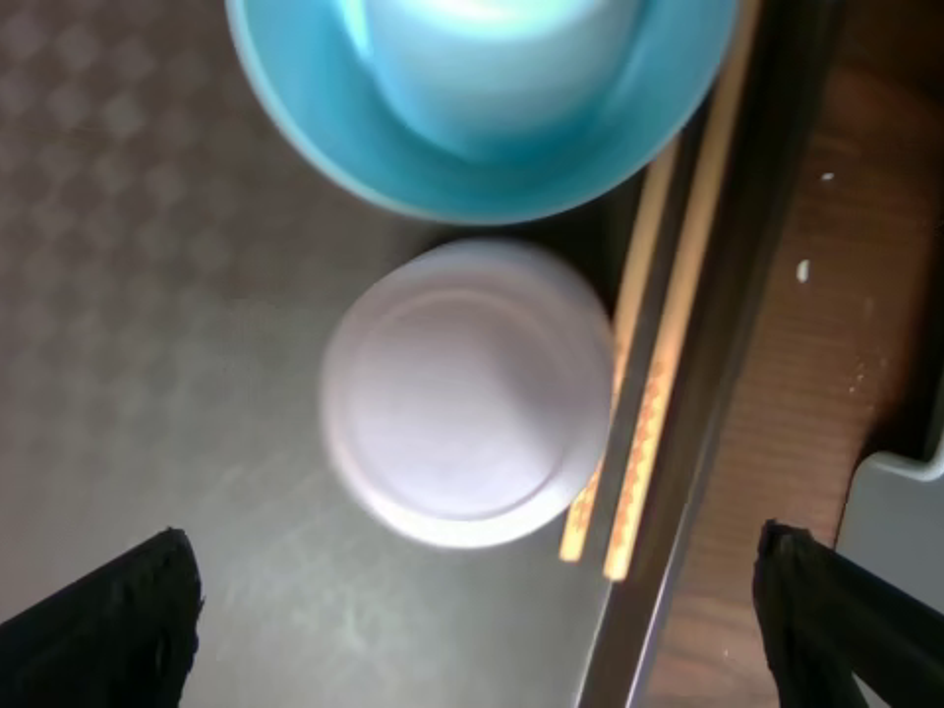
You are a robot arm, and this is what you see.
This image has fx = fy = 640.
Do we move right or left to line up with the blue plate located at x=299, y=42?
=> Left, no doubt.
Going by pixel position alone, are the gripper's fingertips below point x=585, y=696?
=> No.
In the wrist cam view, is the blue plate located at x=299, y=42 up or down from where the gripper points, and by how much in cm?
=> 7.6 cm up in the wrist view.
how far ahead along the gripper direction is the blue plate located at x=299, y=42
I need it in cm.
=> Close to 11.6 cm.
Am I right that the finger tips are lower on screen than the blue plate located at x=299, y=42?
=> Yes.
